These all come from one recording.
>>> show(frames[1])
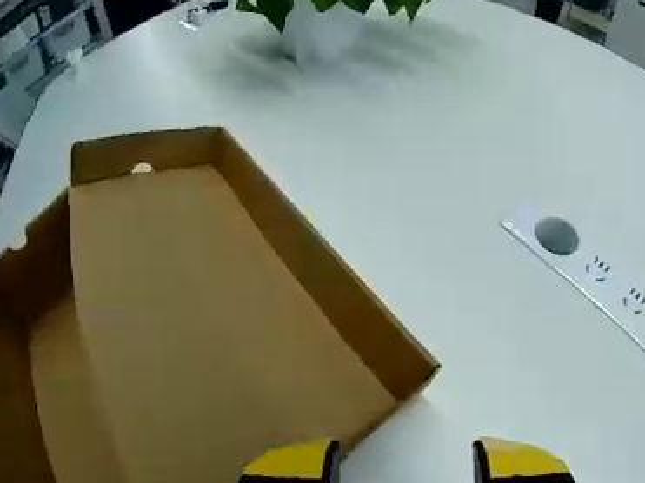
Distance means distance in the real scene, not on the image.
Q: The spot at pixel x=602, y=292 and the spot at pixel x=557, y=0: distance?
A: The distance separating the spot at pixel x=602, y=292 and the spot at pixel x=557, y=0 is roughly 150.5 inches.
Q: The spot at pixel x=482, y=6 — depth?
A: The spot at pixel x=482, y=6 lies at roughly 26.8 inches from the camera.
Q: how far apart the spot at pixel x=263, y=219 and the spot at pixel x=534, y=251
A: The straight-line distance between the spot at pixel x=263, y=219 and the spot at pixel x=534, y=251 is 8.4 inches.
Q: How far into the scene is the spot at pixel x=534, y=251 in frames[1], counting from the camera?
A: In camera coordinates, the spot at pixel x=534, y=251 in frames[1] has a depth of 10.0 inches.
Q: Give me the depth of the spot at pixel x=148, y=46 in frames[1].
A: Seen from the camera, the spot at pixel x=148, y=46 in frames[1] lies at a depth of 34.1 inches.
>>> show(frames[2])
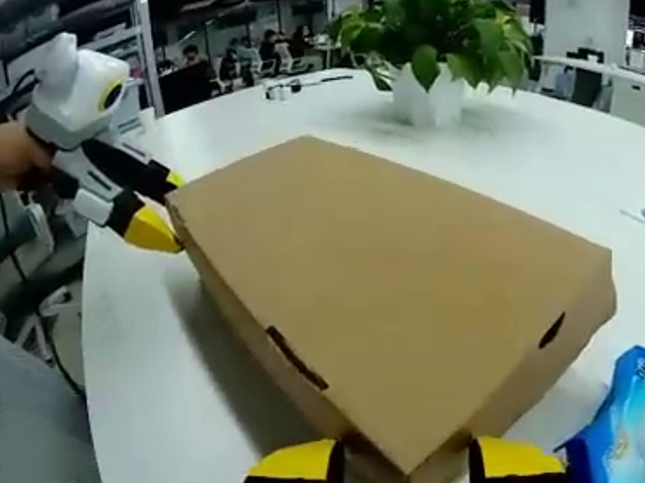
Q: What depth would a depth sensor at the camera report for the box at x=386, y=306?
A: The estimated depth of the box at x=386, y=306 from the camera is 5.5 inches.
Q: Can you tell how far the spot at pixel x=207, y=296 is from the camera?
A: In this image, the depth of the spot at pixel x=207, y=296 is roughly 12.6 inches.
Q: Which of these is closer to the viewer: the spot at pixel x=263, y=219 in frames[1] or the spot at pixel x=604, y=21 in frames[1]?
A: Between the spot at pixel x=263, y=219 in frames[1] and the spot at pixel x=604, y=21 in frames[1], the one that comes first in depth is the spot at pixel x=263, y=219 in frames[1].
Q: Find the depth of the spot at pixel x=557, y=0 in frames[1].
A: Looking through the camera, the spot at pixel x=557, y=0 in frames[1] is about 96.5 inches away.
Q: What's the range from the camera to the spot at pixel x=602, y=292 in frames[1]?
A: The image puts the spot at pixel x=602, y=292 in frames[1] at a depth of 8.6 inches.
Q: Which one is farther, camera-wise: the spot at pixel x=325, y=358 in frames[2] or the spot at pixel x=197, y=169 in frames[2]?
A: Looking at the spot at pixel x=325, y=358 in frames[2] and the spot at pixel x=197, y=169 in frames[2], the one further back is the spot at pixel x=197, y=169 in frames[2].
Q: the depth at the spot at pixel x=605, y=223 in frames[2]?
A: The depth of the spot at pixel x=605, y=223 in frames[2] is 12.4 inches.
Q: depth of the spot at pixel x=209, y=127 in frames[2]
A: The distance between the camera and the spot at pixel x=209, y=127 in frames[2] comes out to 37.9 inches.
